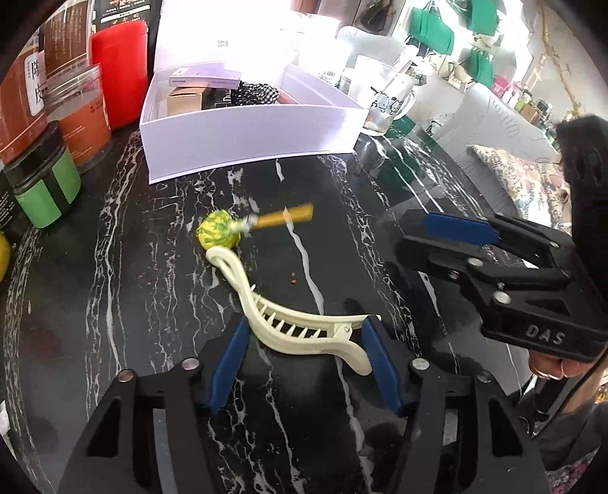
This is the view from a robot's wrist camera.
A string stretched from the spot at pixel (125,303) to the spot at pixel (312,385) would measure 122 mm.
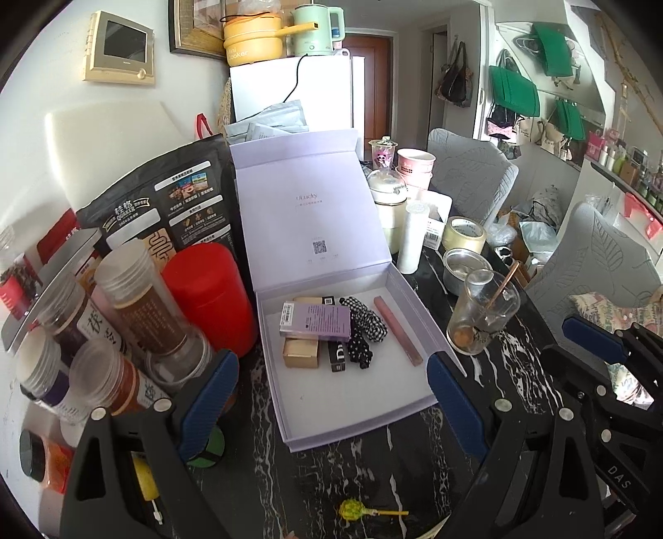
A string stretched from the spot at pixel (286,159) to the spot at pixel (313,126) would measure 583 mm.
